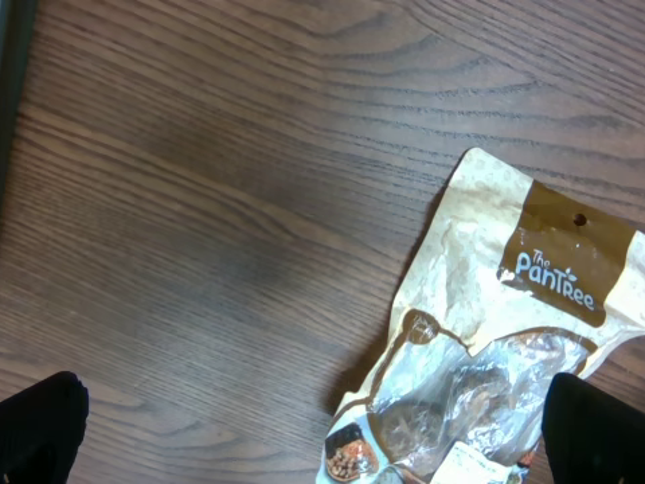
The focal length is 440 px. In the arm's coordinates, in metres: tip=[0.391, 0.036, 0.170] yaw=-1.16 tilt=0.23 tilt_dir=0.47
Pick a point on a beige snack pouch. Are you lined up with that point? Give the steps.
Beige snack pouch: at (540, 283)
Spot straight below the gripper: (312, 235)
Offset right in the image ≈ 0.129 m
Offset up in the image ≈ -0.021 m
Image right, in the arm's axes = (cos(yaw), sin(yaw)) = (cos(-1.16), sin(-1.16)) = (0.399, -0.917)
Image up, in the arm's axes = (-sin(yaw), cos(yaw)) = (0.917, 0.399)
Move = offset right × image right + offset up × image up = 0.129 × (0.399, -0.917) + (-0.021) × (0.917, 0.399) = (0.032, -0.127) m
Goal = tip + move = (0.391, 0.036) + (0.032, -0.127) = (0.423, -0.091) m
Length of the move = √(0.032² + (-0.127)²) = 0.131 m
Lined up (within 0.02 m)? 0.131 ≥ 0.02, so no
